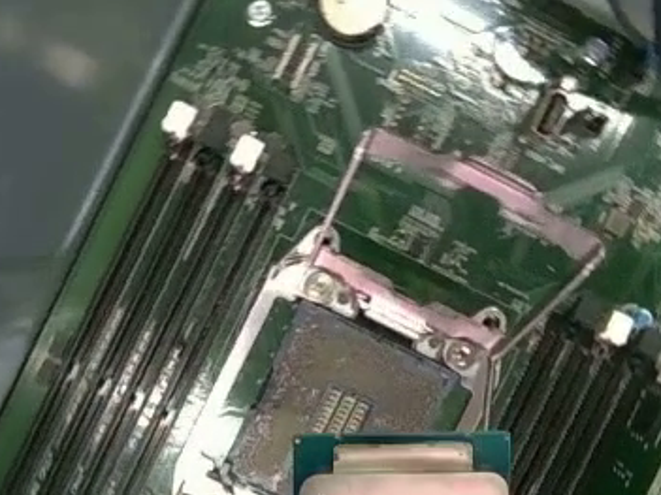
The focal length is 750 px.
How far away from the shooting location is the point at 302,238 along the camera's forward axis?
8.85 inches

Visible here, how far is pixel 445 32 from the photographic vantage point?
22.5cm

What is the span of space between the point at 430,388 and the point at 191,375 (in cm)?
7.1

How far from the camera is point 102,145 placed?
0.687 feet

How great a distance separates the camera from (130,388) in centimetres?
22.2

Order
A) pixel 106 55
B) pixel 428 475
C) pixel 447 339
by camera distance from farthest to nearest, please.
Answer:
pixel 447 339, pixel 106 55, pixel 428 475

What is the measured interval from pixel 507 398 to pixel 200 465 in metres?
0.095

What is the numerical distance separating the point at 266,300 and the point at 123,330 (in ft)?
0.140

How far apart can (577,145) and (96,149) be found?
141 millimetres

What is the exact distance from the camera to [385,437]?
0.150m

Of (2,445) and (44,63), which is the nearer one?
(44,63)

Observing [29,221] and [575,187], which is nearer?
[29,221]

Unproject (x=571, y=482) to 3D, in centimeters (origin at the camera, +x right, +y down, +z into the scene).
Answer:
(7.3, 7.2, 22.1)

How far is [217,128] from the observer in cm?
20.6

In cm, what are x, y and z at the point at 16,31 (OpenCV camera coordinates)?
(-5.8, -4.0, 14.0)

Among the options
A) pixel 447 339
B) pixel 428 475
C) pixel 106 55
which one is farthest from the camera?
pixel 447 339

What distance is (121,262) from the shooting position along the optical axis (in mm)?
221

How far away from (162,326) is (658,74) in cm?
16.8

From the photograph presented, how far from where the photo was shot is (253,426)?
0.221 metres

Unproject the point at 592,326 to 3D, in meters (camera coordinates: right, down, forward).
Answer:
(0.074, 0.022, 0.206)

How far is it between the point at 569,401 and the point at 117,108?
6.15 inches

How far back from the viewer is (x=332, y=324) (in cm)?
22.0

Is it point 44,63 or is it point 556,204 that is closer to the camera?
point 44,63
